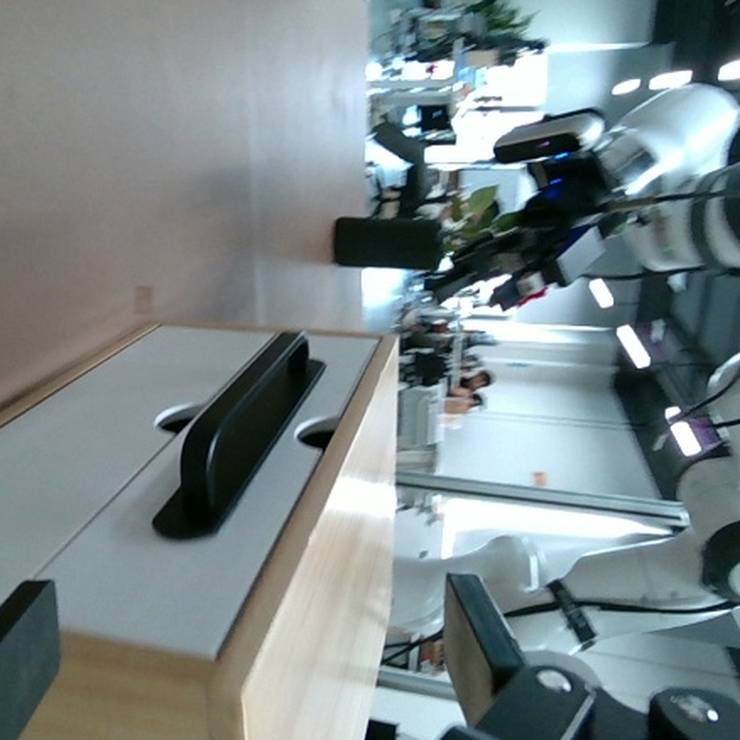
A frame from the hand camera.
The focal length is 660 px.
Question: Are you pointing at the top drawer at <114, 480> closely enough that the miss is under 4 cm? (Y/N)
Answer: N.

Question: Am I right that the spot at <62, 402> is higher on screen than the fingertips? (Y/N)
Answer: Y.

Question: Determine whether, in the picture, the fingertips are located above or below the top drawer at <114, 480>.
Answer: Below.

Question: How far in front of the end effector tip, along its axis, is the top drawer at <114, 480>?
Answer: Approximately 14.6 cm.

